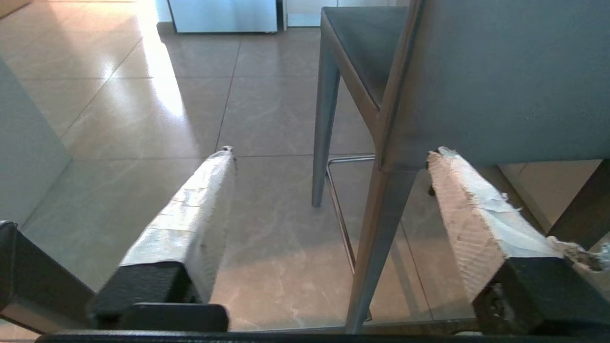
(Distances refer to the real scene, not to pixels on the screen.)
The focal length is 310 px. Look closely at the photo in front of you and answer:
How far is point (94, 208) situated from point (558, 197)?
1.29 m

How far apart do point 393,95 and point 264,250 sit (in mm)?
664

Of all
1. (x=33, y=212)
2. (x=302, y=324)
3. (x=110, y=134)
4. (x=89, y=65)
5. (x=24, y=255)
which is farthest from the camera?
(x=89, y=65)

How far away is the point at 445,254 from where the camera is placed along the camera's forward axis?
84.6 centimetres

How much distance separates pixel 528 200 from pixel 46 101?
1871mm

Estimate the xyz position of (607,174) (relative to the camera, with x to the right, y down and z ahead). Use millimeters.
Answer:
(408, -1, 410)

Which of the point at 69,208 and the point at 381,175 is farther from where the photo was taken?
the point at 69,208

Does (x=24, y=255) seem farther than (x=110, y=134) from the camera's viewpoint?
No

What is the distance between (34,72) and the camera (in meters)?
1.49

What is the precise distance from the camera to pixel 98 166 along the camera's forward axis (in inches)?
41.04

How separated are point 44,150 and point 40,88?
0.67 m

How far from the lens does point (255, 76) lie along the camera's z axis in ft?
4.99

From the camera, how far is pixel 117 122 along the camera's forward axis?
1218 millimetres

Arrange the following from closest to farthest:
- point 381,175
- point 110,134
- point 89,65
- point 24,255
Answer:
point 24,255 → point 381,175 → point 110,134 → point 89,65

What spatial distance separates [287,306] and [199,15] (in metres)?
1.71

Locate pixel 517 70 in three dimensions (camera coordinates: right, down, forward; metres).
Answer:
(0.173, -0.085, 0.249)

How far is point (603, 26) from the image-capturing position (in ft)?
0.75

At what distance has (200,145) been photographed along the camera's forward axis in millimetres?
1141

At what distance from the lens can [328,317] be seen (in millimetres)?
726

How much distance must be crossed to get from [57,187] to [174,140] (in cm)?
38.7

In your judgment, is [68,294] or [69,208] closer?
[68,294]

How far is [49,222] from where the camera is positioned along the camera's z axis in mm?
878

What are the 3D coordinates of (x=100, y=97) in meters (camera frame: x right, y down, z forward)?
(-0.899, -0.341, 1.340)
